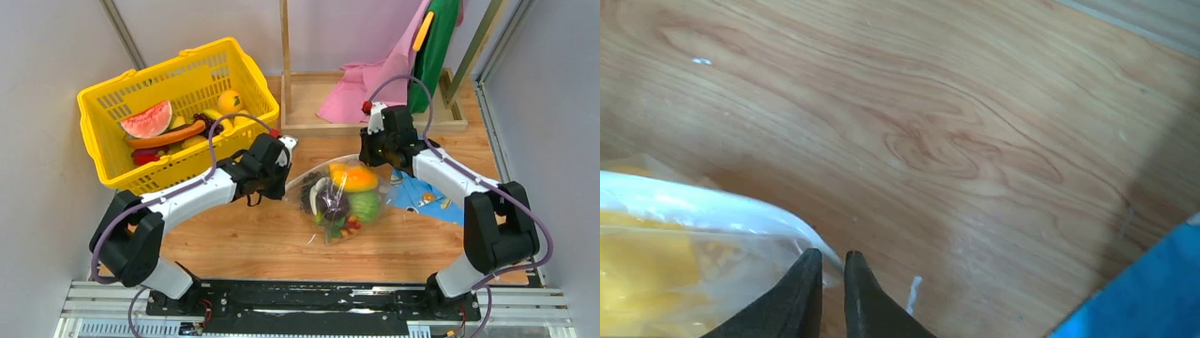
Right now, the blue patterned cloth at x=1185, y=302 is 15 centimeters from the gripper tips.
